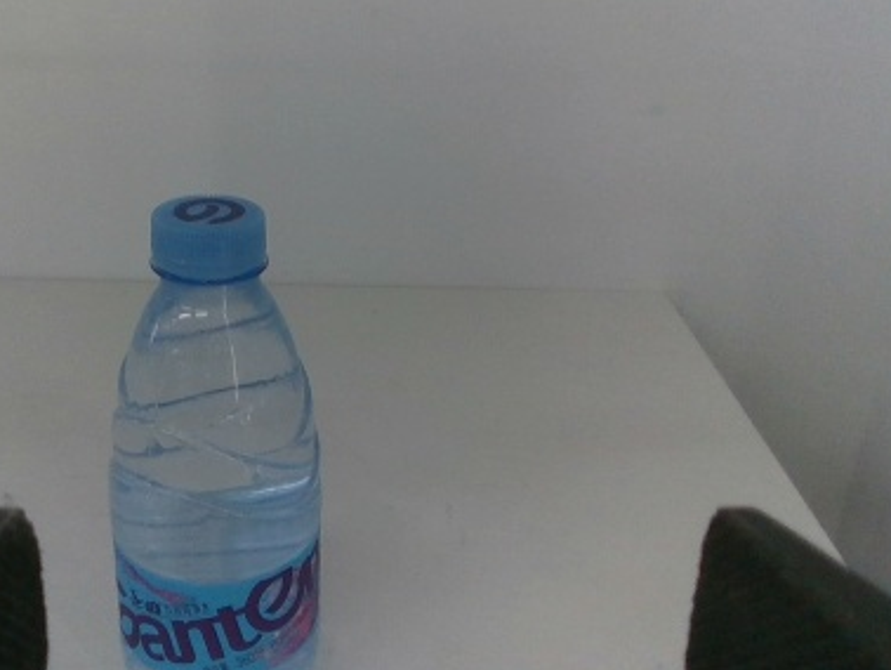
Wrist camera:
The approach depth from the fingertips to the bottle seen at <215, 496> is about 18 centimetres.
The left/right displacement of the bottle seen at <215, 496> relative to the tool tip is 4 centimetres to the left.
